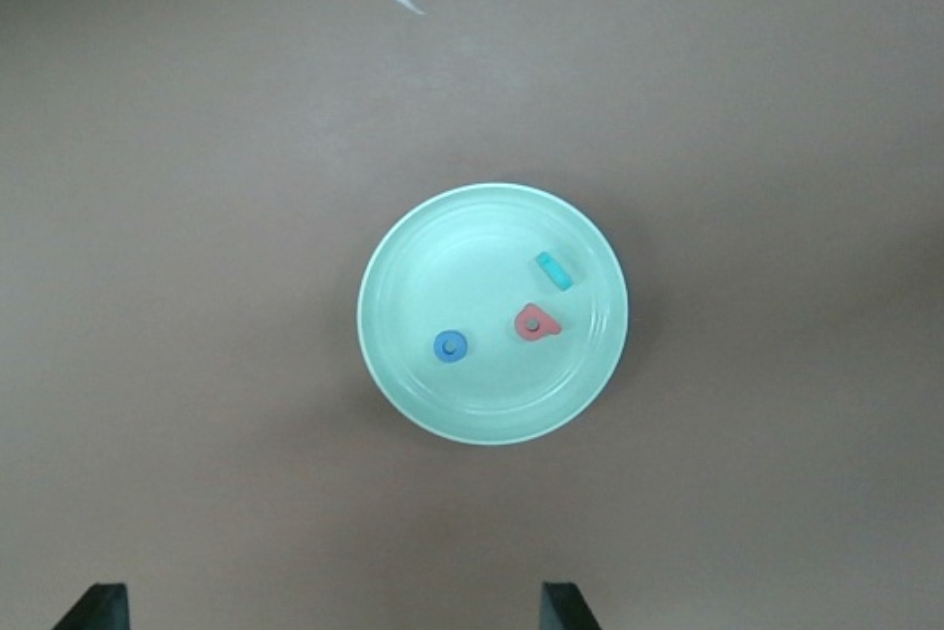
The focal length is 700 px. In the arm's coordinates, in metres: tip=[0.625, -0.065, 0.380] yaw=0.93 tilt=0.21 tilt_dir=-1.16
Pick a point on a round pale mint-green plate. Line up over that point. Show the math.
Round pale mint-green plate: at (454, 265)
Going straight down, the gripper lands at: (421, 281)
Error right in the picture ≈ 0.024 m
Error up in the picture ≈ 0.012 m
Picture right, in the arm's axes = (cos(yaw), sin(yaw)) = (cos(0.93), sin(0.93)) = (0.598, 0.802)
Picture up, in the arm's axes = (-sin(yaw), cos(yaw)) = (-0.802, 0.598)
Move = error right × picture right + error up × picture up = 0.024 × (0.598, 0.802) + 0.012 × (-0.802, 0.598) = (0.005, 0.026) m
Goal = tip + move = (0.625, -0.065) + (0.005, 0.026) = (0.630, -0.039) m
Length of the move = √(0.005² + 0.026²) = 0.026 m
Lined up before moving (within 0.02 m)? 0.026 ≥ 0.02, so no
